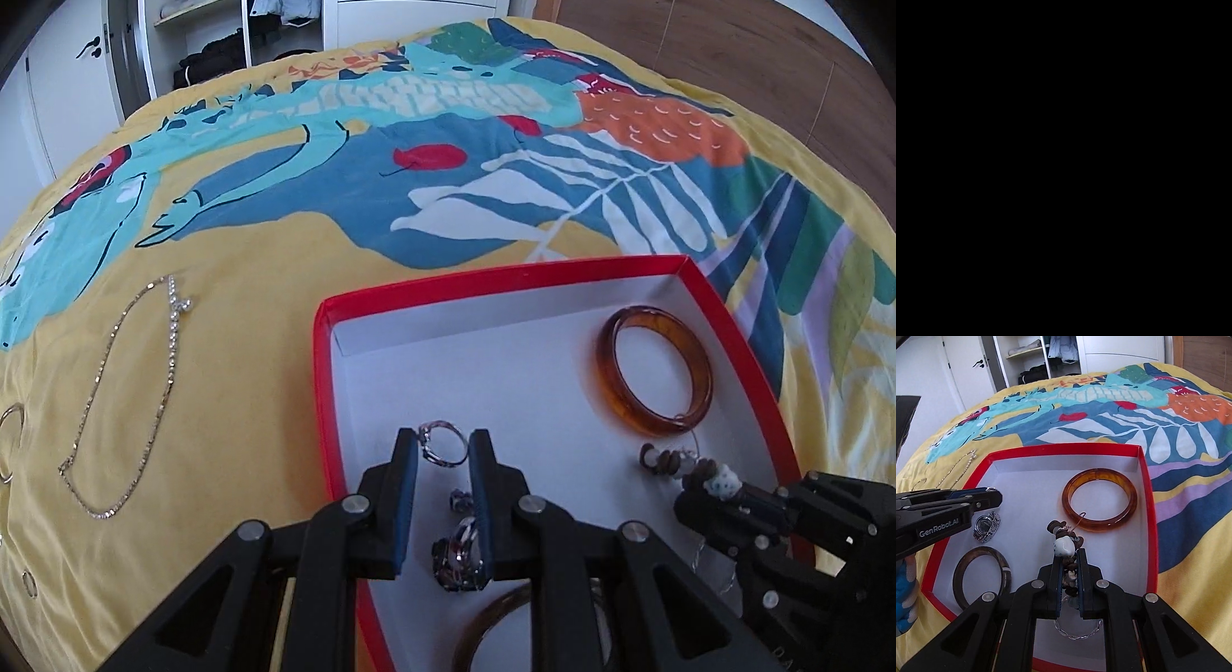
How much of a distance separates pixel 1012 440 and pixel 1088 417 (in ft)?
0.521

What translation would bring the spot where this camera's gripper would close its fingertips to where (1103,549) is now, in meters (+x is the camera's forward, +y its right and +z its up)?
(0.001, 0.027, 0.004)

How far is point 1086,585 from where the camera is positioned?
0.072 metres

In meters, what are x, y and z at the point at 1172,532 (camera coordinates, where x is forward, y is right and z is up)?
(0.119, 0.098, -0.025)

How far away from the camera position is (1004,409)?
48.7 centimetres

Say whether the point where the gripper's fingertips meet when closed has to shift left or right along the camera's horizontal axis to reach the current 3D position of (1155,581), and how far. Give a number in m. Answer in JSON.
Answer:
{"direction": "right", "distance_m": 0.049}

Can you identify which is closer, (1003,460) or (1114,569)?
(1114,569)

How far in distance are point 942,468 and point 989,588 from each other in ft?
1.114

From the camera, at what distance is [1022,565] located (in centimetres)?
13.4

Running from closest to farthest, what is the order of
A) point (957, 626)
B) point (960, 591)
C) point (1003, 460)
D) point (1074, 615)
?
point (957, 626) → point (1074, 615) → point (960, 591) → point (1003, 460)

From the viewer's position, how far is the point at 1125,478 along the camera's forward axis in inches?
6.17

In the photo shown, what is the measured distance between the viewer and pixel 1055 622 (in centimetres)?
9.9

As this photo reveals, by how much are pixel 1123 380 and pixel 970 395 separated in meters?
1.947

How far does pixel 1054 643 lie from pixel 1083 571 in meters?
0.073

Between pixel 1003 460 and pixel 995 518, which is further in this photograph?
pixel 1003 460

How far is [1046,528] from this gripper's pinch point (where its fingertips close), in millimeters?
39

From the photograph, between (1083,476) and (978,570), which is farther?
(1083,476)

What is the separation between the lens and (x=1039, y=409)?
14.80 inches

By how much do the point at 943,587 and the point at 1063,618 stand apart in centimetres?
13.9

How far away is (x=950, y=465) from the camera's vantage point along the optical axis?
0.300 meters

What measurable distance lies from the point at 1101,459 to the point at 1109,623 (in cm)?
16.2

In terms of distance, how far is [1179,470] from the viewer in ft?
0.515

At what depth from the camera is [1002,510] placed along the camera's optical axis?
7.09 inches

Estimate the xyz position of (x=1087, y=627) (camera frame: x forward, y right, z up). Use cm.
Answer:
(9.3, 1.7, -9.3)

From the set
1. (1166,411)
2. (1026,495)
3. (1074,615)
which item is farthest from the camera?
(1166,411)

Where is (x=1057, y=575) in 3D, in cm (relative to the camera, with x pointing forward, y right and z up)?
(8.2, -0.4, -3.9)

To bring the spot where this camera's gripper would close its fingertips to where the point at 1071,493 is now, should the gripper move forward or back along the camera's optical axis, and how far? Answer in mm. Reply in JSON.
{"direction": "forward", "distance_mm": 42}
